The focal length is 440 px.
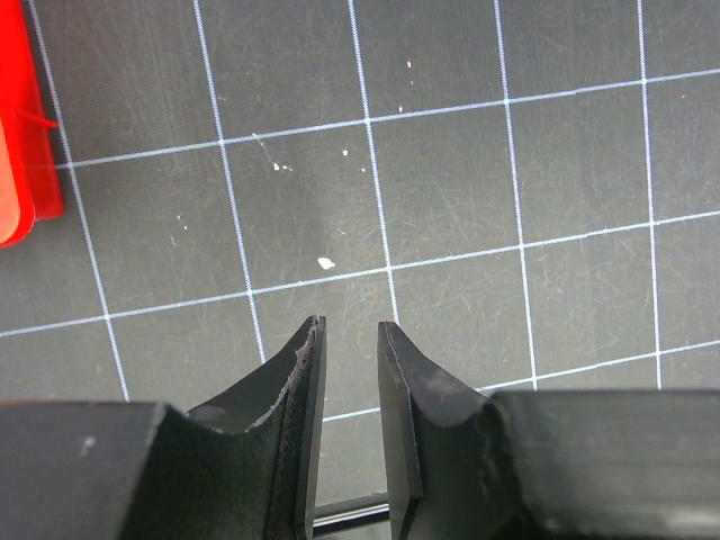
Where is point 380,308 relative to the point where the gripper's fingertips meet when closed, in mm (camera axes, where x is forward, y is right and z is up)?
(187, 18, -9)

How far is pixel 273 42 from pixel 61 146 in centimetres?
16.2

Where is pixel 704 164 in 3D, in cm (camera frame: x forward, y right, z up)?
(34.6, 27.2, 8.5)

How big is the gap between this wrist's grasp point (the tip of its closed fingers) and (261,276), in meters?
0.189

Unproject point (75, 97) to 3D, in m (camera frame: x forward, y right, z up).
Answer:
(0.295, -0.193, 0.118)

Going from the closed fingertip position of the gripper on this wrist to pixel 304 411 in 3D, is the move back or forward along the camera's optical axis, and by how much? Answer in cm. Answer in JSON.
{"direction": "back", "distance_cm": 5.9}

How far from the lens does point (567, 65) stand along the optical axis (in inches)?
12.78

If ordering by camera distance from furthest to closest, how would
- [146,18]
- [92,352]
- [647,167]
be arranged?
[647,167]
[92,352]
[146,18]

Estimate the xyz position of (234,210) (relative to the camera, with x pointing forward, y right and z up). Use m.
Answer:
(0.316, -0.091, 0.044)

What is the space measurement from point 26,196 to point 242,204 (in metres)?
0.125

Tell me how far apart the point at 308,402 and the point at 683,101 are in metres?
0.389

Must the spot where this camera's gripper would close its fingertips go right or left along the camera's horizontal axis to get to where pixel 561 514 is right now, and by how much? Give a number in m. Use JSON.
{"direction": "right", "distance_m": 0.017}

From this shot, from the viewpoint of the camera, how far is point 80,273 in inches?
12.25

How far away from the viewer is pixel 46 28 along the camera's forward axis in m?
0.288

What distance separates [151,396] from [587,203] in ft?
1.196

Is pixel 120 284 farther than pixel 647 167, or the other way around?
pixel 647 167

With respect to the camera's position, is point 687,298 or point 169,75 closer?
point 169,75

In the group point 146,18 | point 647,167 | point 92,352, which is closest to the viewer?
point 146,18

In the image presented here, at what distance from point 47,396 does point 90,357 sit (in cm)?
4.4

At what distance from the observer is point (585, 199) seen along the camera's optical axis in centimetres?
34.0

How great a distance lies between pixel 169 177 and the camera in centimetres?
30.8

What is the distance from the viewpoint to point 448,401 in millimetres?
76

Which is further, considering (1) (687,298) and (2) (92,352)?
(1) (687,298)

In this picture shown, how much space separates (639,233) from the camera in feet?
1.143

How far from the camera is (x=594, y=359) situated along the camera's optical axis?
36.0cm

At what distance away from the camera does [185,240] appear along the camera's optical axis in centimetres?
31.5
